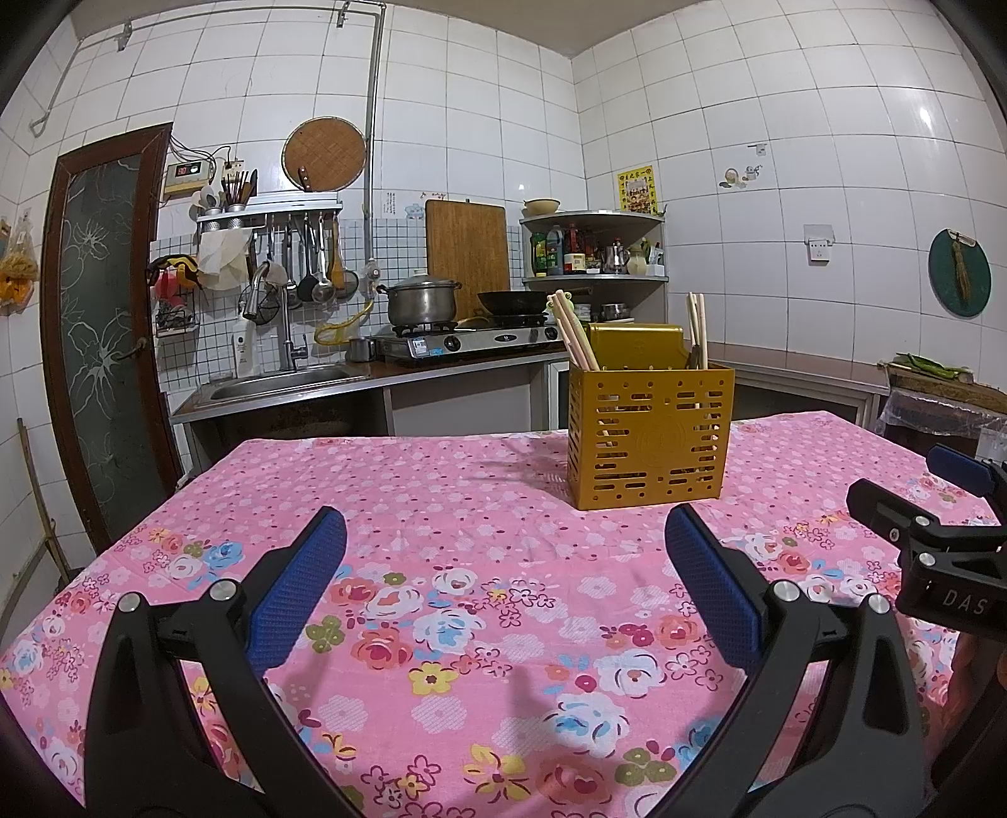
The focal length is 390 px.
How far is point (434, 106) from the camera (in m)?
1.484
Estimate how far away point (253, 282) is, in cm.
100.7
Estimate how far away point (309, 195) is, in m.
1.252
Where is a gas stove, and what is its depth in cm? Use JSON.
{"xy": [466, 338], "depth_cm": 124.9}
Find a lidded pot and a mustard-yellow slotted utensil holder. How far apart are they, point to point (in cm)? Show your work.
Lidded pot: pixel (422, 297), depth ≈ 126.2 cm
Mustard-yellow slotted utensil holder: pixel (648, 433), depth ≈ 33.0 cm
Gap across the image ≈ 55.0 cm
Depth gap = 126.2 − 33.0 = 93.2 cm
Straight-line distance = √(gap across the image² + depth gap²) = √(55.0² + 93.2²) = 108.2 cm
